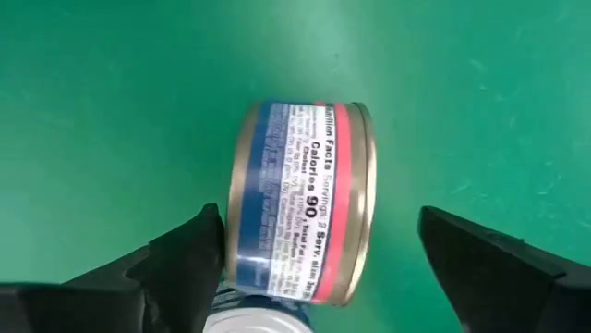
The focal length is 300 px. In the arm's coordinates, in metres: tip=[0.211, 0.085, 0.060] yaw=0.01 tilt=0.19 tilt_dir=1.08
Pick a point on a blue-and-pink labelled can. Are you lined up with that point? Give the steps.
Blue-and-pink labelled can: pixel (300, 203)
Spot straight below the gripper: (329, 219)
Gap right in the picture ~ -0.012 m
Gap up in the picture ~ 0.011 m
Picture right, in the arm's axes = (cos(yaw), sin(yaw)) = (cos(0.01), sin(0.01)) = (1.000, 0.010)
Picture up, in the arm's axes = (-sin(yaw), cos(yaw)) = (-0.010, 1.000)
Move = gap right * picture right + gap up * picture up = -0.012 * (1.000, 0.010) + 0.011 * (-0.010, 1.000) = (-0.012, 0.011) m
Target = tip + move = (0.211, 0.085) + (-0.012, 0.011) = (0.199, 0.096) m
Length of the move = sqrt((-0.012)**2 + 0.011**2) = 0.016 m
Lined up (within 0.02 m)? 0.016 < 0.02, so yes
